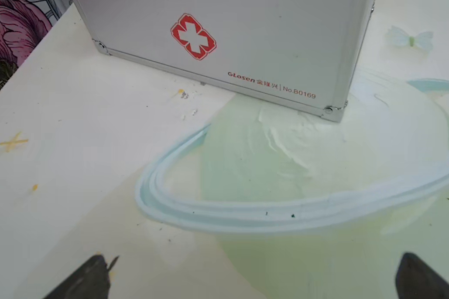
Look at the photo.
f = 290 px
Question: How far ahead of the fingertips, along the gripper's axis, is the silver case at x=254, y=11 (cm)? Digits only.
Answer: 13.0

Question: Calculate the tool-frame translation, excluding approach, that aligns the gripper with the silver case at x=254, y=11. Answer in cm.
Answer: left by 0.1, up by 5.4

